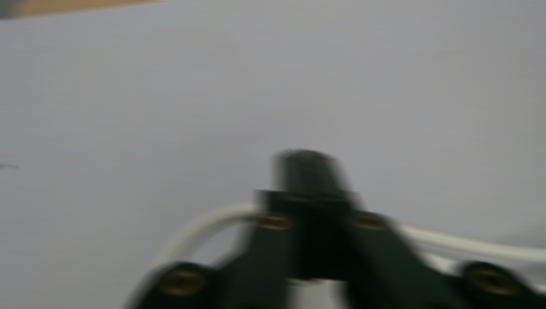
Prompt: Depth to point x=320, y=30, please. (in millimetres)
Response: 287 millimeters

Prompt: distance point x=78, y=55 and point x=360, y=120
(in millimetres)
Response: 237 millimeters

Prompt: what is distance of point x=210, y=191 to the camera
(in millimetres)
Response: 175 millimeters

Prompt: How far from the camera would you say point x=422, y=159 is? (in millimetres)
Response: 197 millimeters

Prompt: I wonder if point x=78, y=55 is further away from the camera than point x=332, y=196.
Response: yes

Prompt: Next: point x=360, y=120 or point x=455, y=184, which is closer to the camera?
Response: point x=455, y=184

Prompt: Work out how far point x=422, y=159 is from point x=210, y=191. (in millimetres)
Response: 140 millimeters

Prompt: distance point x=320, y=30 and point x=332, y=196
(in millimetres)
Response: 246 millimeters

